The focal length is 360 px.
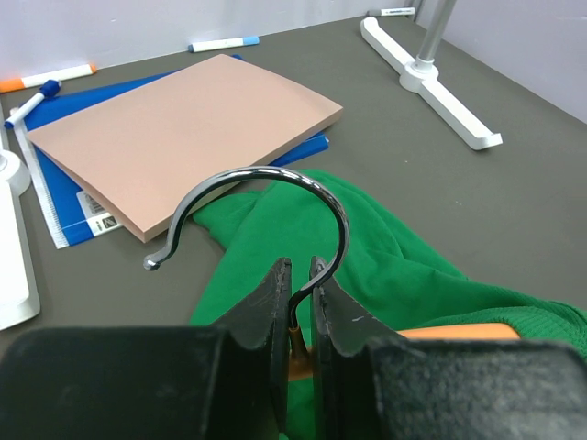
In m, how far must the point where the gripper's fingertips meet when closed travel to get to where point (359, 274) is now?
0.16

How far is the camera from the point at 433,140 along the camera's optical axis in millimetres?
510

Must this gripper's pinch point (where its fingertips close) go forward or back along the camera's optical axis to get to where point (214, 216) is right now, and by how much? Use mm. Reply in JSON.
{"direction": "forward", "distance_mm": 210}

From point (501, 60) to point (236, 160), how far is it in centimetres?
61.7

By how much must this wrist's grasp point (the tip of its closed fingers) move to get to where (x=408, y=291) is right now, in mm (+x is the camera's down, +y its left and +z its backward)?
(39, -90, -145)

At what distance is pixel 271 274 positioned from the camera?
0.402ft

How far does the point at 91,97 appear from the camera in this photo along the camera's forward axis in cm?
47.7

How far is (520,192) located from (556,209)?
0.150 feet

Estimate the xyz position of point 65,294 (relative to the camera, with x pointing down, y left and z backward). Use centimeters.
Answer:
(6.5, 20.4, -31.0)

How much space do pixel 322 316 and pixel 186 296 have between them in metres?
0.26

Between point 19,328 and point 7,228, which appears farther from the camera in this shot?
point 7,228

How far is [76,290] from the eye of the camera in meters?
0.31

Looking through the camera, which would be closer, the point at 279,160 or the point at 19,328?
the point at 19,328

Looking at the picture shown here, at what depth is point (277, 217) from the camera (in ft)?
1.05

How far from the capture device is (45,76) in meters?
0.49

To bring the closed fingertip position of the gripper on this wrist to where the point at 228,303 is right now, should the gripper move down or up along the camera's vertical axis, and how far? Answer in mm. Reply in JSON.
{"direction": "down", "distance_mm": 51}

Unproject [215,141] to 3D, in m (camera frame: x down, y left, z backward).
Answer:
(-0.090, 0.094, -0.406)

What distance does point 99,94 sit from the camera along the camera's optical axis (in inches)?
19.02

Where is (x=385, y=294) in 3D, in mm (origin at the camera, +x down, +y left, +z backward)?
(62, -73, -297)

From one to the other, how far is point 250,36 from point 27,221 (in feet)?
1.55

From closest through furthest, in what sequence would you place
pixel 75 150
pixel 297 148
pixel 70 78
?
pixel 75 150 → pixel 297 148 → pixel 70 78

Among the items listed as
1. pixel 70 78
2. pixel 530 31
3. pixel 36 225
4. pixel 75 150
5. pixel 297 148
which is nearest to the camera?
pixel 36 225

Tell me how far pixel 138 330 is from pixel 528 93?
2.515 feet

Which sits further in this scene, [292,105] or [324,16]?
[324,16]

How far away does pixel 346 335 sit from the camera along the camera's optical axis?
7.2 centimetres

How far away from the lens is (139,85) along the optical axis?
0.51m

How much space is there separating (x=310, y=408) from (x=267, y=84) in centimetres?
41.1
